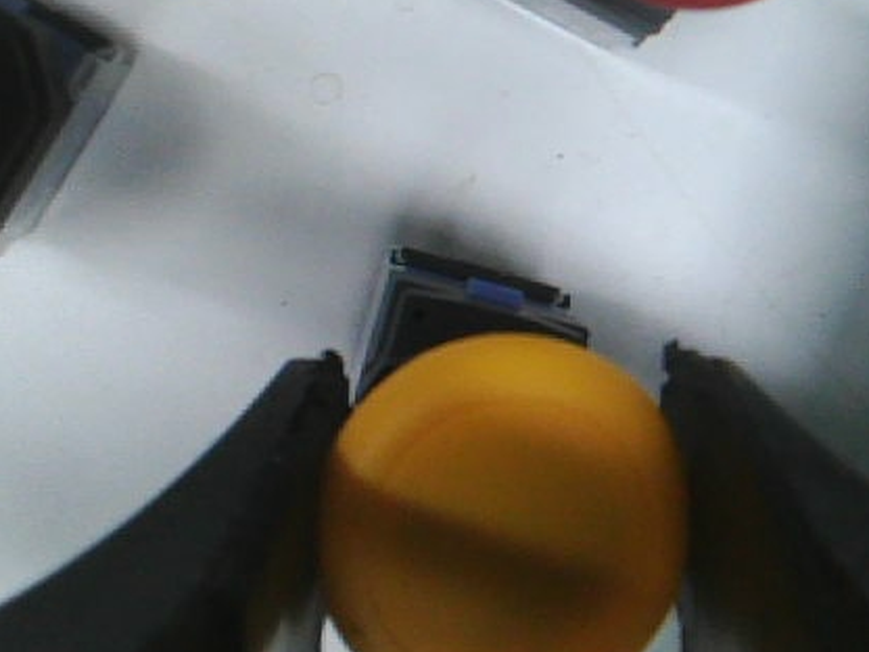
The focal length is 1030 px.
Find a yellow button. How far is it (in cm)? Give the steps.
Position in the image: (504, 502)
Edge pixels: (322, 526), (684, 526)
Apparent size = 684 - 322 = 362 px
Physical size ≈ 3.5 cm
Distance from the camera = focal length * physical size / apparent size = 1030 * 3.5 / 362 = 10.0 cm
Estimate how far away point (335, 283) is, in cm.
18.2
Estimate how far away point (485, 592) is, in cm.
9.8
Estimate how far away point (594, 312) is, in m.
0.190
